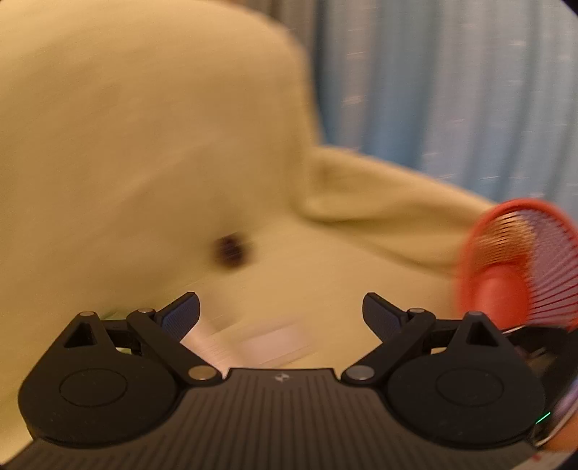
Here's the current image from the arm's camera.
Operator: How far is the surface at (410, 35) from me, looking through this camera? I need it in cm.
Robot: The camera is 44.5 cm from the surface at (410, 35).
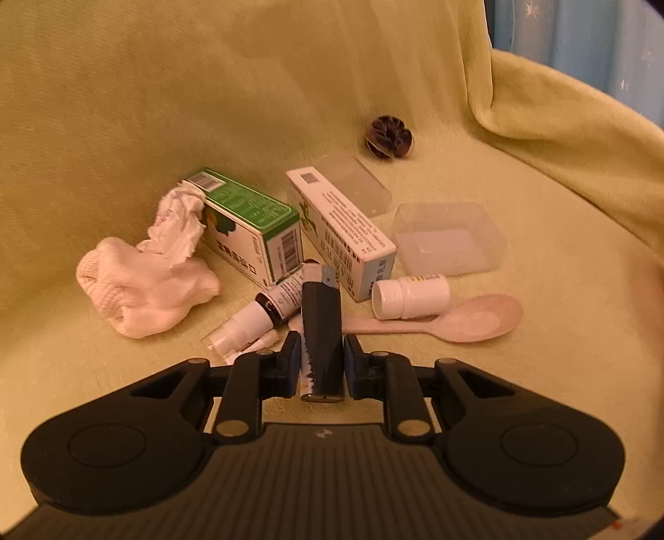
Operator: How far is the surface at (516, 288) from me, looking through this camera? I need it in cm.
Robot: The camera is 23.2 cm from the surface at (516, 288).
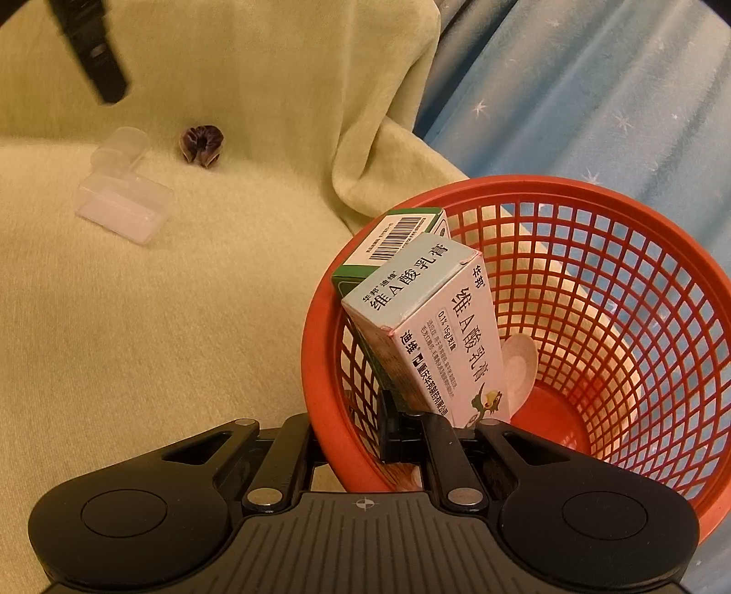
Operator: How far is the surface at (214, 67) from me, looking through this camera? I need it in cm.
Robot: The camera is 30.8 cm from the surface at (214, 67).
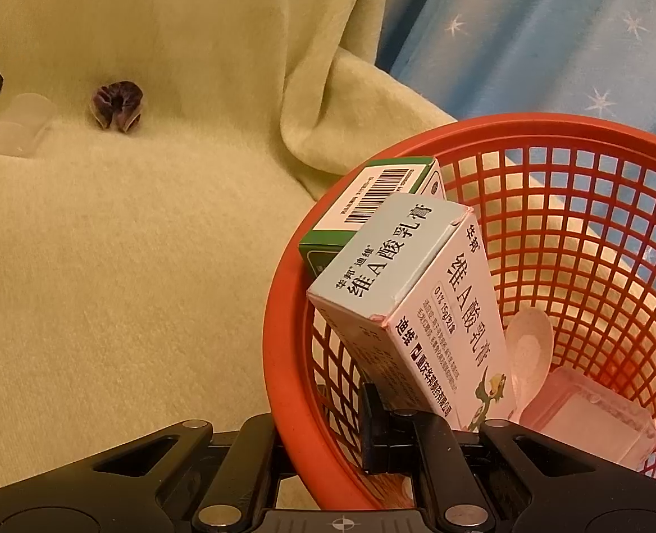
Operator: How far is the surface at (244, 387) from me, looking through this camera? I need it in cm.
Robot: The camera is 24.7 cm from the surface at (244, 387).
